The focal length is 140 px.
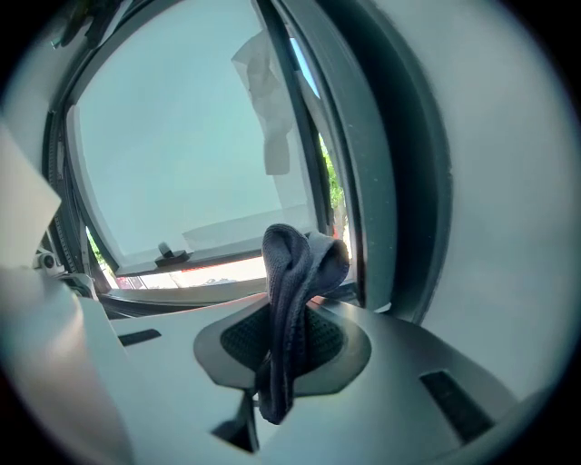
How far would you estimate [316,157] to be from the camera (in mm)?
201

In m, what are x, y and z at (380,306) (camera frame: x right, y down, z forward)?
(0.091, 0.077, 0.111)

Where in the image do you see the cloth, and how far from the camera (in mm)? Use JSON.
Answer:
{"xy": [296, 269], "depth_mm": 86}

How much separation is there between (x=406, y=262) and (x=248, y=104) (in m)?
0.330

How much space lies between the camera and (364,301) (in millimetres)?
109

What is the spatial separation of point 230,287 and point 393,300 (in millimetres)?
249

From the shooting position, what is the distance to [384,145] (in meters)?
0.071

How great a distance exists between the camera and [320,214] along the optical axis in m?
0.244

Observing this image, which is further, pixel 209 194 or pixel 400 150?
pixel 209 194

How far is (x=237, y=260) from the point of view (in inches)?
11.20

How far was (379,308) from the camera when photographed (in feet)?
0.364

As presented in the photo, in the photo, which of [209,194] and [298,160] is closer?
[298,160]

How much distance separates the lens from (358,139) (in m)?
0.072

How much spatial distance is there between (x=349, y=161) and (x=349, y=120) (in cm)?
2.9

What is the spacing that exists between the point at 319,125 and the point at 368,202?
0.436 ft

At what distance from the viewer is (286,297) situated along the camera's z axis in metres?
0.079

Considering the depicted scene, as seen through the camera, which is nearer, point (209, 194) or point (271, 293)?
point (271, 293)

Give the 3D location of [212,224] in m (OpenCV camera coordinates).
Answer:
(-0.175, -0.010, 0.294)
